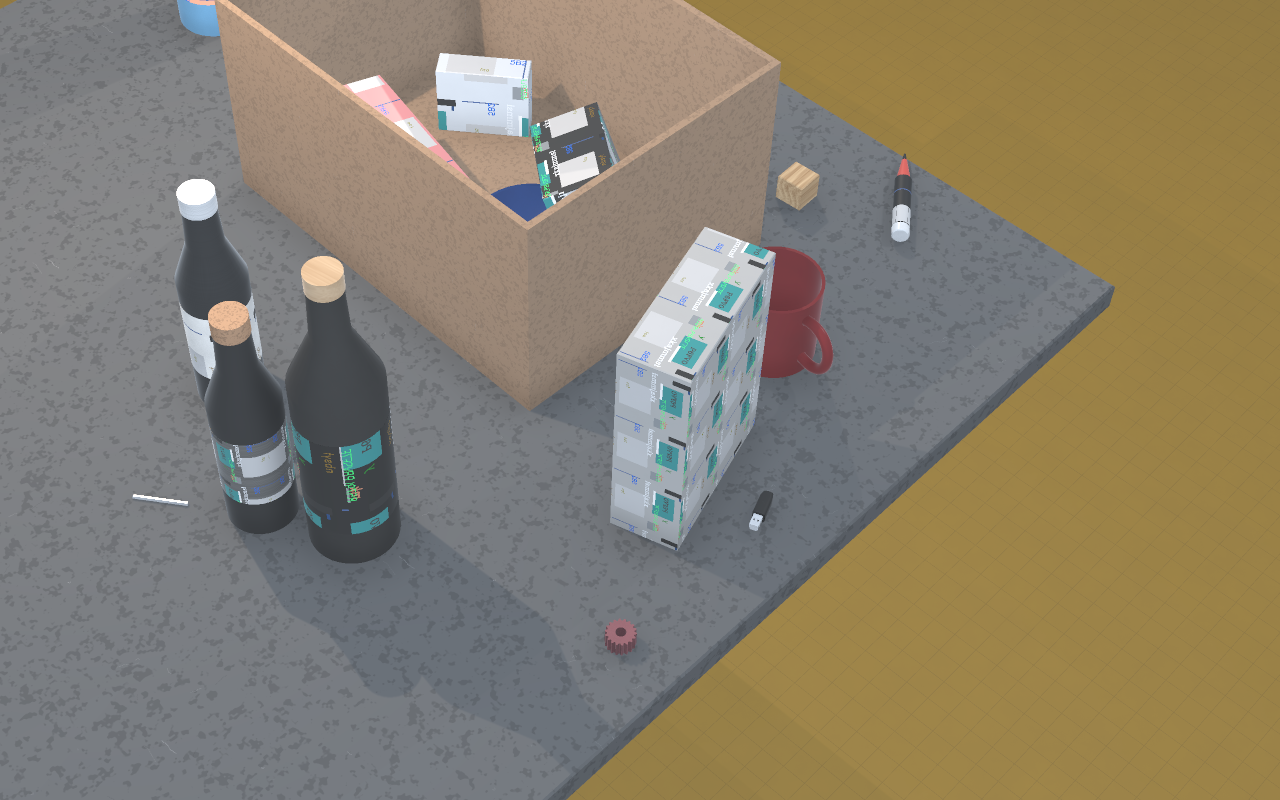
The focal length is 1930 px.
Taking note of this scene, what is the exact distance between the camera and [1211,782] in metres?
2.171

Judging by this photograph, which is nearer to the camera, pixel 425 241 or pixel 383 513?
pixel 383 513

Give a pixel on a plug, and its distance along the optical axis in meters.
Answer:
(761, 509), 1.606 meters

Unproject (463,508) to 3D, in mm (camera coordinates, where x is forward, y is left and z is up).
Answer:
(1612, 147, -91)

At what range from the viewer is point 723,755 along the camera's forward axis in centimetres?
217.2

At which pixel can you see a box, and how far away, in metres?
[689, 386], 1.434 metres

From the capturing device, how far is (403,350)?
5.658 ft

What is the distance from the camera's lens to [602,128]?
1.736m

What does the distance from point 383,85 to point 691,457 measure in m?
0.521

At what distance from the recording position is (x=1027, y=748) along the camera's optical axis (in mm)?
2192

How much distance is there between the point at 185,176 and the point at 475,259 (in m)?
0.408

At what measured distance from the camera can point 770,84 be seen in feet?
5.478

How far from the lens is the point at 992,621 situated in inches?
90.69

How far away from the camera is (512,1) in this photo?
1.896m

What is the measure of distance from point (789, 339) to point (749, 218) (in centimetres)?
15.5

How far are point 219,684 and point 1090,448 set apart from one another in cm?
135.2

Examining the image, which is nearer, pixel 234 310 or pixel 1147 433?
pixel 234 310

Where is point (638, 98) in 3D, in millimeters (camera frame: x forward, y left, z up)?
(1831, 1, 286)

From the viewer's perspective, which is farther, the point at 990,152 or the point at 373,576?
the point at 990,152
